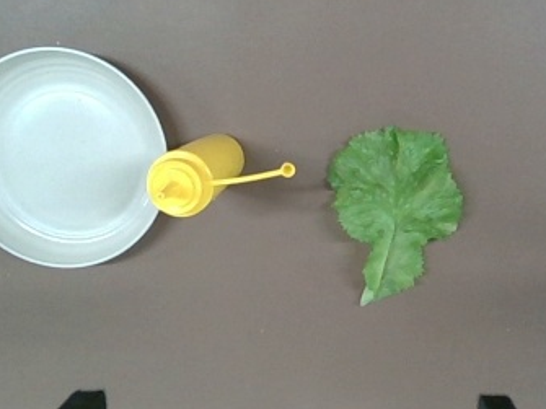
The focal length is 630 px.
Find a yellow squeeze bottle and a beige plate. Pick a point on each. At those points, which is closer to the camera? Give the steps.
Yellow squeeze bottle: pixel (194, 178), depth ≈ 42.9 cm
Beige plate: pixel (43, 153), depth ≈ 57.9 cm
Comparison: 42.9 < 57.9
Closer to the camera: yellow squeeze bottle
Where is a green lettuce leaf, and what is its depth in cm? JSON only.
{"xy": [396, 194], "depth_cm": 57.1}
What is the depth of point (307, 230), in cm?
59.4
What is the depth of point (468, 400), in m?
0.62
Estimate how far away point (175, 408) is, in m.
0.63
